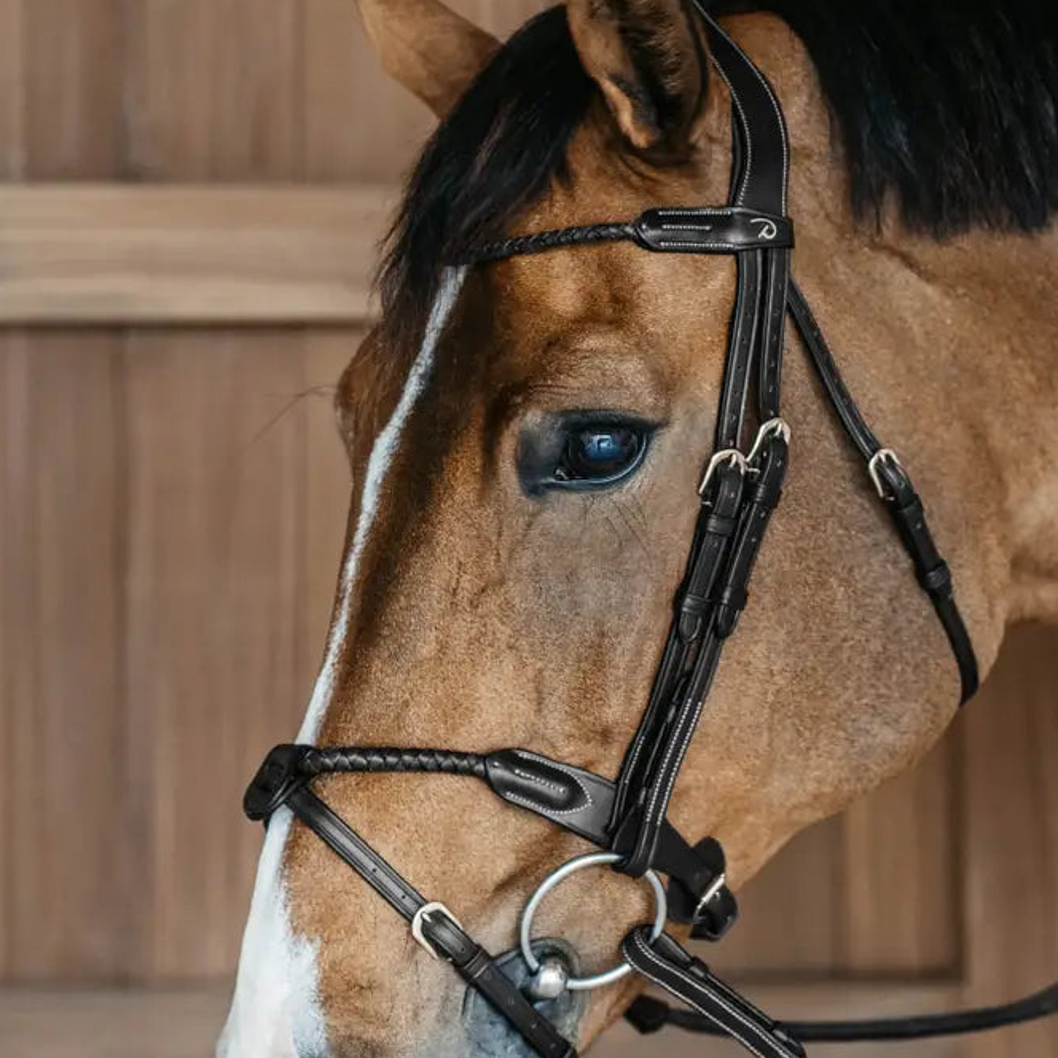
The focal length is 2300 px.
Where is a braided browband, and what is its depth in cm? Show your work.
Pixel: (655, 235)
Endpoints: (456, 260), (787, 225)
Size in pixels = sqrt((787 - 456)^2 + (260 - 225)^2) = 333 px
Real size: about 16.1 cm
Depth = focal length * real size / size in pixels = 2300 * 16.1 / 333 = 111.2 cm
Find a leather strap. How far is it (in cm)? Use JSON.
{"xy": [442, 937], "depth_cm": 107.0}
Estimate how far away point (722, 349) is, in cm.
111.5
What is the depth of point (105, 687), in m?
1.51
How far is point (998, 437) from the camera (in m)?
1.18
